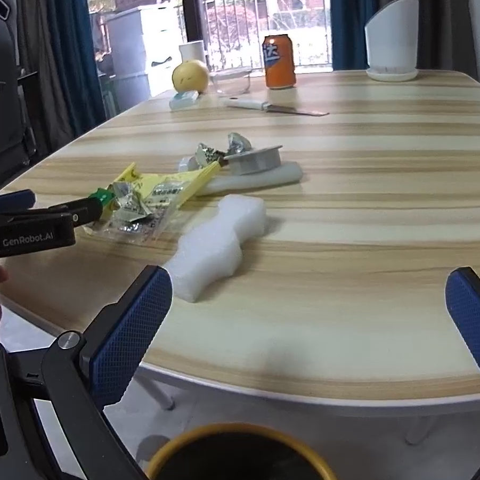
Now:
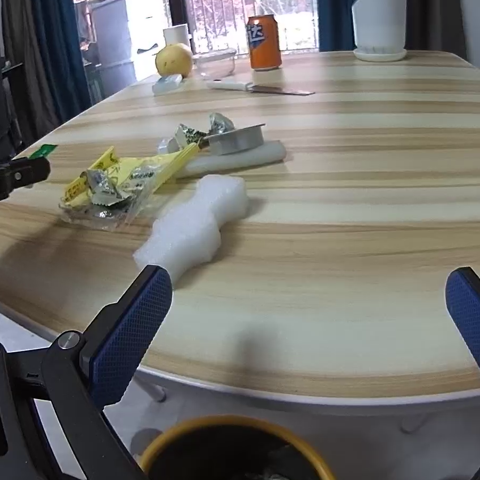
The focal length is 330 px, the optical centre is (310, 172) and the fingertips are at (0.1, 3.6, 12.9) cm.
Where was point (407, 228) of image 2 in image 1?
[417, 248]
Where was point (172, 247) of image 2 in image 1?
[197, 262]
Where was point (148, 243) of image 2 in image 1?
[175, 258]
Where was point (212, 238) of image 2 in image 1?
[234, 255]
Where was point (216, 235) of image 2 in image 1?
[238, 251]
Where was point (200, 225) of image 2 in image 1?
[223, 242]
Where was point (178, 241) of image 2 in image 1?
[203, 256]
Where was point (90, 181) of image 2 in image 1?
[116, 195]
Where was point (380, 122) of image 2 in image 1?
[392, 144]
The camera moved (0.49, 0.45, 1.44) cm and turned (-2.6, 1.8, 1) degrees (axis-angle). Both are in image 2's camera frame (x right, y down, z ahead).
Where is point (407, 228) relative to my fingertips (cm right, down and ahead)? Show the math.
Match in image 1: (417, 248)
Lens distortion: small
Corrected for the turn = (417, 248) rotated by (2.6, -1.8, -1) degrees = (406, 230)
Parallax in y = 230 - 228 = 2 px, too small to triangulate
Estimated depth ≈ 18.8 cm
Right of the camera ≈ 5.8 cm
Down from the camera ≈ 3.3 cm
From the fingertips = (right, down, depth) - fingertips = (5.8, 3.3, 18.8) - (0.1, 3.6, 12.9) = (5.7, -0.3, 5.9) cm
Would closing now pinch that exact spot? no
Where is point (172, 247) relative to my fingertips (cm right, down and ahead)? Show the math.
Match in image 1: (197, 262)
Lens distortion: too large to triangulate
Estimated depth ≈ 15.8 cm
Right of the camera ≈ -7.2 cm
Down from the camera ≈ 3.9 cm
From the fingertips = (right, down, depth) - fingertips = (-7.2, 3.9, 15.8) - (0.1, 3.6, 12.9) = (-7.3, 0.3, 2.9) cm
Would closing now pinch that exact spot? no
